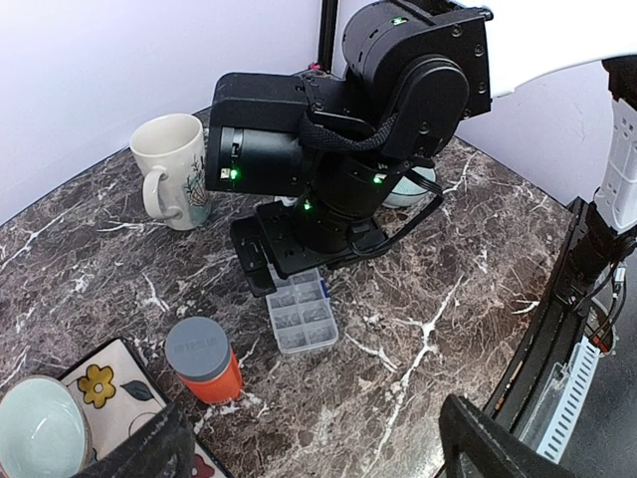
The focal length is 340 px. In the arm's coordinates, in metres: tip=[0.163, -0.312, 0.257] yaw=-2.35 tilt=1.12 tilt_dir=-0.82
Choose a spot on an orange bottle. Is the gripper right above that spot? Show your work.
Orange bottle: pixel (201, 359)
Where the gripper would land: (298, 463)
Offset right in the image ~ -0.077 m
Offset up in the image ~ 0.067 m
Image right, in the arm's axes = (cos(yaw), sin(yaw)) = (cos(-2.35), sin(-2.35)) = (-0.703, -0.711)
Image up, in the arm's axes = (-sin(yaw), cos(yaw)) = (0.711, -0.703)
Move = offset right * image right + offset up * image up = -0.077 * (-0.703, -0.711) + 0.067 * (0.711, -0.703) = (0.102, 0.008) m
New position = tip + move = (0.163, -0.312) + (0.102, 0.008) = (0.265, -0.304) m
Distance to move = sqrt(0.102**2 + 0.008**2) = 0.102 m
Lined up (within 0.02 m)? 0.102 >= 0.02, so no
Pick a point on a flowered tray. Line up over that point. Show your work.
Flowered tray: pixel (110, 382)
Where the gripper would land: (298, 463)
Offset right in the image ~ -0.205 m
Offset up in the image ~ 0.061 m
Image right, in the arm's axes = (cos(yaw), sin(yaw)) = (cos(-2.35), sin(-2.35)) = (-0.703, -0.711)
Image up, in the arm's axes = (-sin(yaw), cos(yaw)) = (0.711, -0.703)
Move = offset right * image right + offset up * image up = -0.205 * (-0.703, -0.711) + 0.061 * (0.711, -0.703) = (0.187, 0.103) m
New position = tip + move = (0.163, -0.312) + (0.187, 0.103) = (0.350, -0.209) m
Distance to move = sqrt(0.187**2 + 0.103**2) = 0.213 m
Already lined up (within 0.02 m)? 0.213 >= 0.02, so no
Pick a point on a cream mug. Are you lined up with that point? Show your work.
Cream mug: pixel (174, 169)
Where the gripper would land: (298, 463)
Offset right in the image ~ -0.150 m
Offset up in the image ~ 0.280 m
Image right, in the arm's axes = (cos(yaw), sin(yaw)) = (cos(-2.35), sin(-2.35)) = (-0.703, -0.711)
Image up, in the arm's axes = (-sin(yaw), cos(yaw)) = (0.711, -0.703)
Move = offset right * image right + offset up * image up = -0.150 * (-0.703, -0.711) + 0.280 * (0.711, -0.703) = (0.305, -0.090) m
New position = tip + move = (0.163, -0.312) + (0.305, -0.090) = (0.468, -0.402) m
Distance to move = sqrt(0.305**2 + (-0.090)**2) = 0.318 m
Lined up (within 0.02 m)? 0.318 >= 0.02, so no
